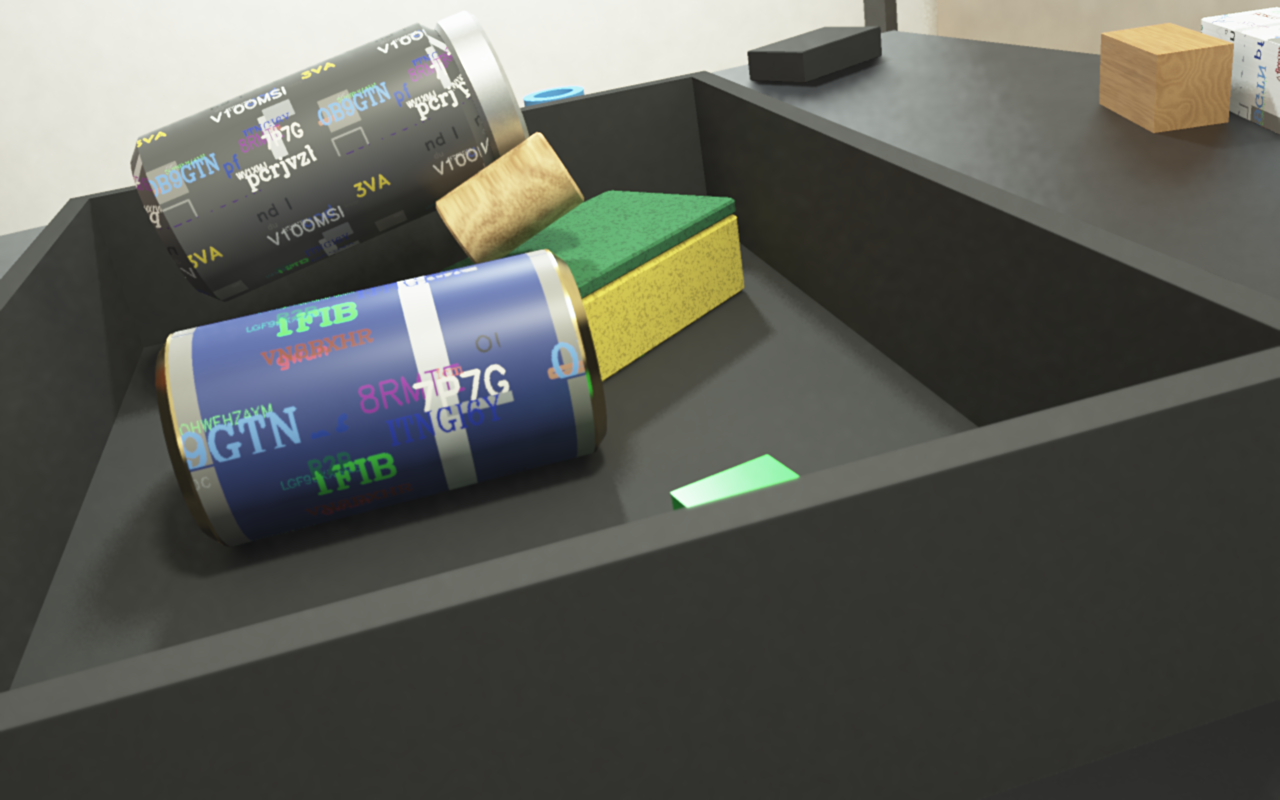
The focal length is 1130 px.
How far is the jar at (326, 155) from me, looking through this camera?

Maybe 396 mm.

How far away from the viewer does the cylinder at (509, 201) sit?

The depth is 404 mm.

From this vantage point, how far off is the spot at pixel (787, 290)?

Somewhere near 471 mm.

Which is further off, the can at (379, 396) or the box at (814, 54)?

The box lies farther out.

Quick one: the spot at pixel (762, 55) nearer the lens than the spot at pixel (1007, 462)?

Nope.

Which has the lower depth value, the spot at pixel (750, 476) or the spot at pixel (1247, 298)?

The spot at pixel (1247, 298), it seems.

